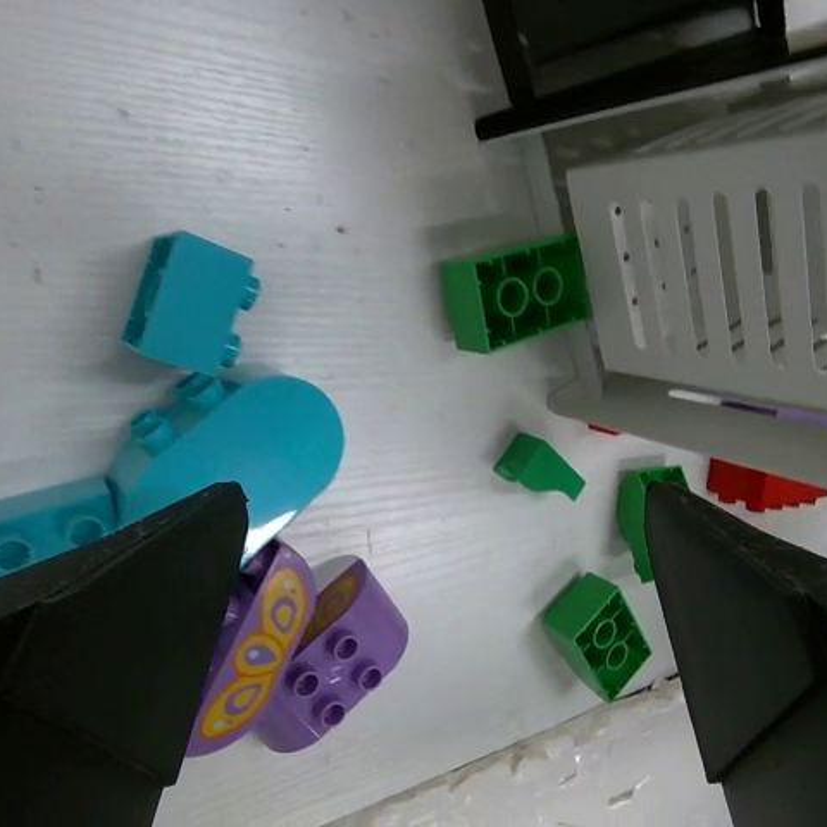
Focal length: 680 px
If this photo were printed mirror-reversed across a two-page spread, which page would the red lego at pixel (734, 483) be on, right or left?
Answer: left
In which direction, leftward or rightward from the camera, would a sideways sweep of the purple lego at pixel (355, 638) bring it into contact with the green brick at pixel (517, 293)?
Answer: rightward
Sweeping a vertical line from the image's left edge toward its right, would it reach the red lego at pixel (734, 483) before the green brick at pixel (517, 293)?
Answer: no
In pixel coordinates where y counts downward from the top row, which of the purple lego at pixel (355, 638) or the red lego at pixel (734, 483) has the larger y value?
Answer: the purple lego
Scanning upward from the bottom edge of the image, which of the green brick at pixel (517, 293) or the purple lego at pixel (355, 638) do you hit first?
Answer: the purple lego
If a curtain were drawn across the photo starting from the right edge, would the white bin at pixel (800, 250) be hidden before the centre is?
Answer: yes
